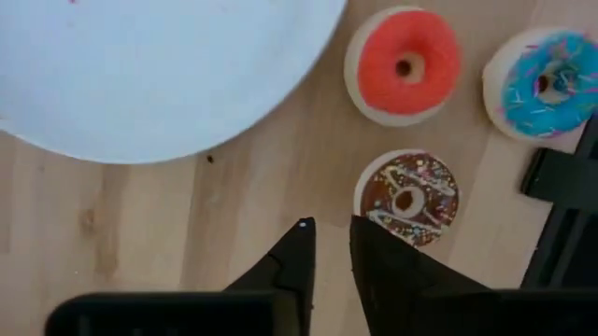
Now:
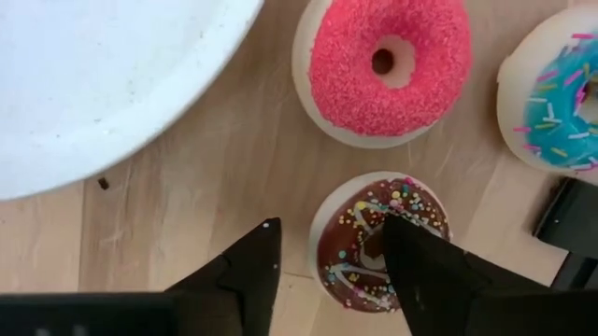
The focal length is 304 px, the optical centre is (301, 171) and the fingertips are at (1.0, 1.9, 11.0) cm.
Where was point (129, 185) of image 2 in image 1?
[228, 160]
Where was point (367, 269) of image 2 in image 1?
[397, 216]
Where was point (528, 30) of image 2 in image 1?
[501, 44]
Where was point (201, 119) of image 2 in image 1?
[281, 111]
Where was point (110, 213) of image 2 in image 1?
[213, 180]
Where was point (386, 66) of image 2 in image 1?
[405, 71]
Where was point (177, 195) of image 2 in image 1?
[262, 168]
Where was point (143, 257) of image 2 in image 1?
[233, 214]
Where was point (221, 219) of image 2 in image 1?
[291, 185]
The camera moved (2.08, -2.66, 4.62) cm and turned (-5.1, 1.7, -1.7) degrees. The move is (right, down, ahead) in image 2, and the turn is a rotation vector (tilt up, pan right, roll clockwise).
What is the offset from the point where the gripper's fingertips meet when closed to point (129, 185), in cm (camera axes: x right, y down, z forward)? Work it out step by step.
Match in image 1: (228, 160)
Lens distortion: small
Corrected for the turn = (228, 160) rotated by (5.1, -1.7, 1.7) degrees = (219, 130)
Parallax in x = 219 - 129 = 90 px
Pixels from centre = 219 - 301 = -82 px
Depth = (focal length * move right - pixels from centre * move ahead) / parallax = (304 * 2.08 - (-82) * 4.62) / 90 = (632.32 - (-378.84)) / 90 = 1011.16 / 90 = 11.2 cm
Right of the camera = (x - centre x) * depth / focal length = (129 - 301) * 11.2 / 304 = -6.3 cm
Down from the camera = (y - centre y) * depth / focal length = (185 - 171) * 11.2 / 304 = 0.5 cm
From the fingertips = (right, down, depth) - fingertips = (-6.3, 0.5, 11.2) - (1.0, 1.9, 11.0) = (-7.3, -1.4, 0.2) cm
Between the fingers? no
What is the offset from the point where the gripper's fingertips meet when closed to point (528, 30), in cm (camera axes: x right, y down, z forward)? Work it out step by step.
Match in image 1: (501, 44)
Lens distortion: small
Corrected for the turn = (501, 44) rotated by (5.1, -1.7, 1.7) degrees = (500, 20)
Parallax in x = 500 - 528 = -28 px
Pixels from centre = 500 - 301 = 199 px
Depth = (focal length * move right - pixels from centre * move ahead) / parallax = (304 * 2.08 - 199 * 4.62) / (-28) = (632.32 - 919.38) / (-28) = -287.06 / (-28) = 10.3 cm
Right of the camera = (x - centre x) * depth / focal length = (528 - 301) * 10.3 / 304 = 7.7 cm
Down from the camera = (y - centre y) * depth / focal length = (30 - 171) * 10.3 / 304 = -4.8 cm
From the fingertips = (right, down, depth) - fingertips = (7.7, -4.8, 10.3) - (1.0, 1.9, 11.0) = (6.7, -6.7, -0.7) cm
Between the fingers? no
